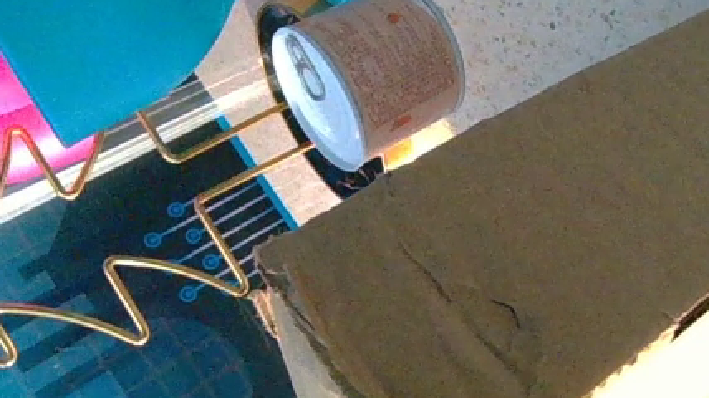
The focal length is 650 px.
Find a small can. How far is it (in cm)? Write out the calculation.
Pixel: (371, 70)
Opposite edges: (339, 6), (404, 137)
Apparent size = sqrt((404 - 339)**2 + (137 - 6)**2) = 146 px
Actual size ~ 6.6 cm
Depth = focal length * actual size / apparent size = 650 * 6.6 / 146 = 29.4 cm
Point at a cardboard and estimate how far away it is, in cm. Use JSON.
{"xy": [507, 269], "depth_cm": 11.3}
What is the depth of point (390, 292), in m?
0.110
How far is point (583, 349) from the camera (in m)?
0.105
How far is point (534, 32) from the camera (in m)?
0.263
